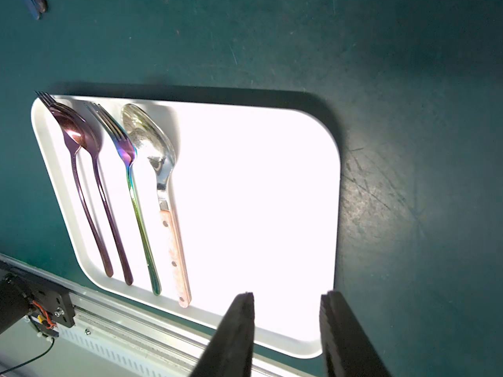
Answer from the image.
**hmm, the tray at pixel 254,179... left of my hand or right?**
Left.

**Are my fingertips within 110 millimeters of the fork at pixel 126,150?**
No.

**How far in front of the tool tip does the tray at pixel 254,179 sit along the tool axis, ignoring sideways offset? A rough figure will do.**
125 millimeters.

**What's the planar correction from the current tool axis to the spoon at pixel 149,140? A rough figure will do.**
Left by 115 millimeters and up by 8 millimeters.

**Quick check: fingertips to the spoon at pixel 149,140, along the approach axis, how far? A rough figure will do.**
144 millimeters.

